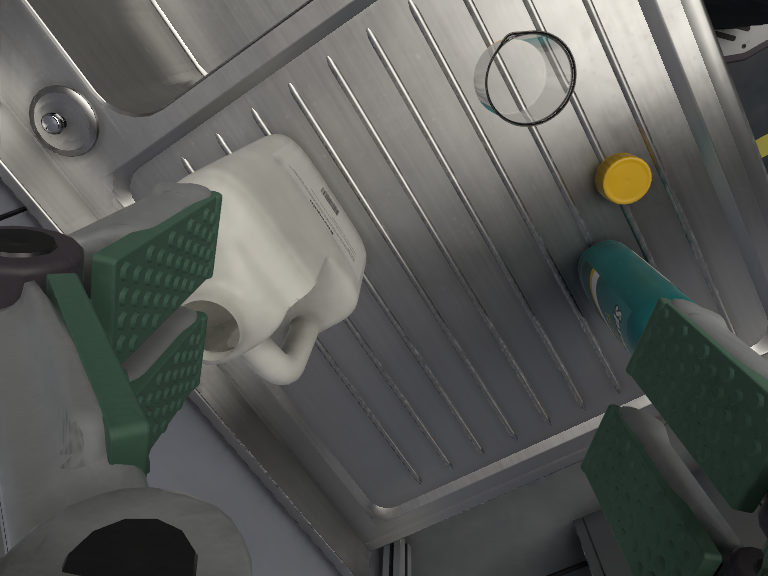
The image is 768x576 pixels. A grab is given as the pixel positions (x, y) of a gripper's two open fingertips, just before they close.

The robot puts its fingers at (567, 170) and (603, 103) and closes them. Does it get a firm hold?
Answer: No

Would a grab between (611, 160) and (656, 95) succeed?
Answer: No

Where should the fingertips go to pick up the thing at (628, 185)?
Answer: [[599, 207], [639, 145]]

